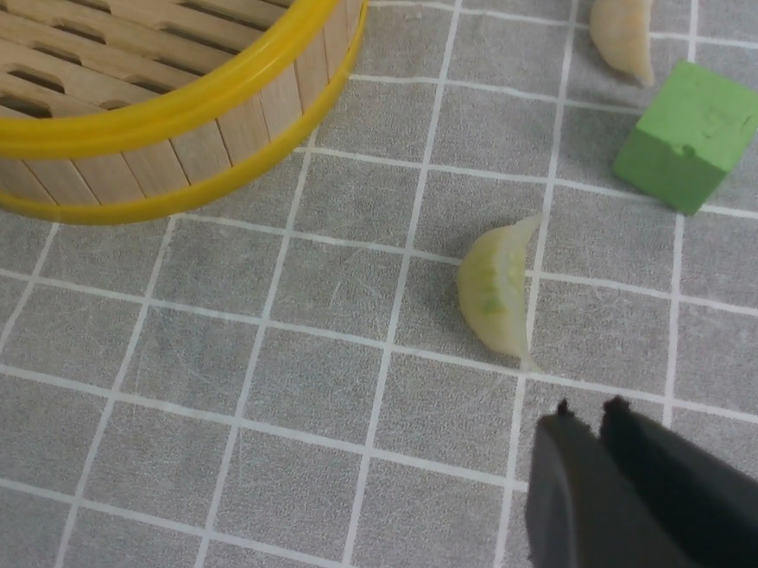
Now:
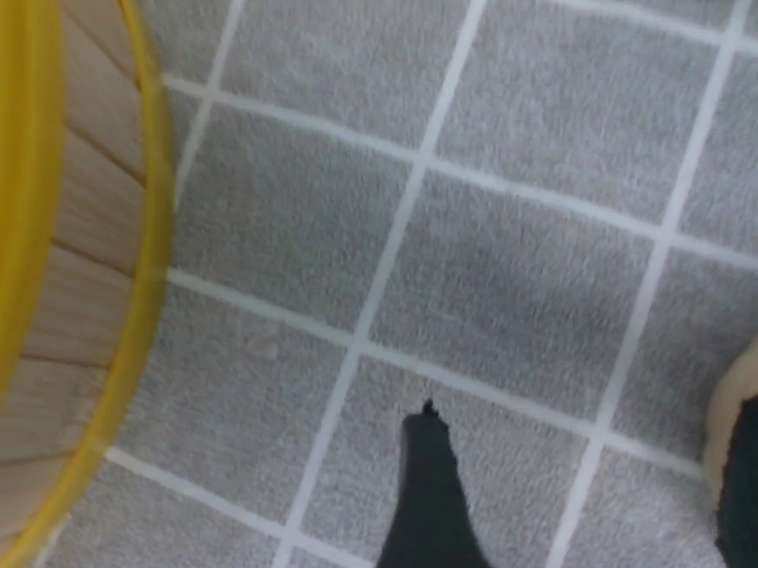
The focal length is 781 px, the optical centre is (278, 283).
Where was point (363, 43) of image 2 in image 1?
out of view
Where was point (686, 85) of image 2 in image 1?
out of view
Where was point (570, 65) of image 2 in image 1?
out of view
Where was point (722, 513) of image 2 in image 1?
on the gripper
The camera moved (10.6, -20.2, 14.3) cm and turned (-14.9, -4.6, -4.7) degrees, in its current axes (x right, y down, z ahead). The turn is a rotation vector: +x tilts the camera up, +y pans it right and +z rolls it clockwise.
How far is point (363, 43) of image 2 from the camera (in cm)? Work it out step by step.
Same point in image 1: out of view, so can't triangulate
Estimated depth ≈ 16.4 cm
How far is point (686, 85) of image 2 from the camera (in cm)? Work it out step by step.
Same point in image 1: out of view, so can't triangulate
Estimated depth ≈ 15.2 cm
